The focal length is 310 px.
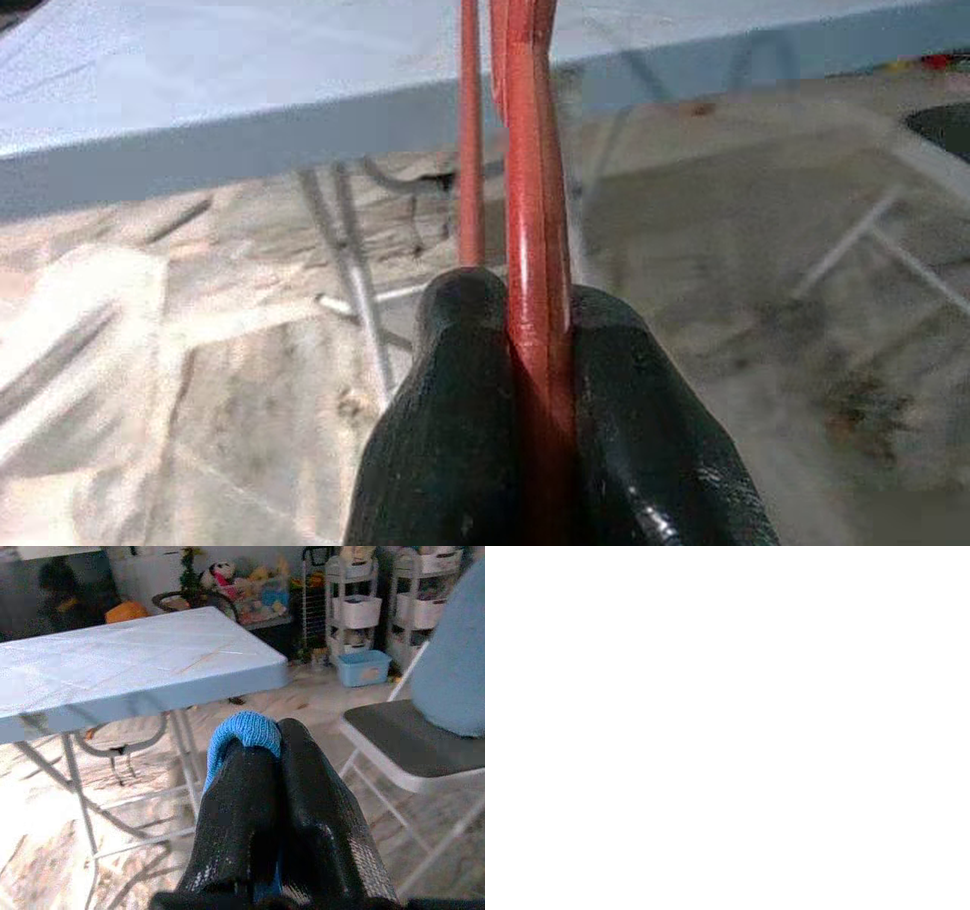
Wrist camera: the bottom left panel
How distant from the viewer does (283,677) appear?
46.4 cm

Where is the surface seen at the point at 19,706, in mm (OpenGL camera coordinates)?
(-296, 24, -408)

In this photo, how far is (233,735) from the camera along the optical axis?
0.262ft

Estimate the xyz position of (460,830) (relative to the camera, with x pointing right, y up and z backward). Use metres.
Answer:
(0.557, -0.269, -0.780)

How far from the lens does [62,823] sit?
1256 millimetres

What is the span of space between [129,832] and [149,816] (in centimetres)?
9.0

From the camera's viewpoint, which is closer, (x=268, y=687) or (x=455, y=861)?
(x=268, y=687)

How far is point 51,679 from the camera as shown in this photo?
1.692 feet

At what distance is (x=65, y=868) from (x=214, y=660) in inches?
39.20

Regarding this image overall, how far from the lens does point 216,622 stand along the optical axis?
0.80m

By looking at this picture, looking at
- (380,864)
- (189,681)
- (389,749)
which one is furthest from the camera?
(389,749)

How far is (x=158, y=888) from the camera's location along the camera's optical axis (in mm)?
945

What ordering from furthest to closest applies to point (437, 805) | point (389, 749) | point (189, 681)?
1. point (437, 805)
2. point (389, 749)
3. point (189, 681)

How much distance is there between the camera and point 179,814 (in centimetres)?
120.7

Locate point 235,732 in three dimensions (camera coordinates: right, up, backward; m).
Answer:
(-0.002, -0.002, -0.079)

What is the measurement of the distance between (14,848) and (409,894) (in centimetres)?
135.8

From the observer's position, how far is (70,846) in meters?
1.14

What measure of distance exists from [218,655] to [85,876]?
93.0 centimetres

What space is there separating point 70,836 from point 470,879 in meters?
1.34

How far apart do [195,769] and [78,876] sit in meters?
0.55

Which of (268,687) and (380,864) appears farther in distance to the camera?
(268,687)

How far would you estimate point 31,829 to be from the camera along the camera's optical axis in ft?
4.09

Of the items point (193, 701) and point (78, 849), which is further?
point (78, 849)
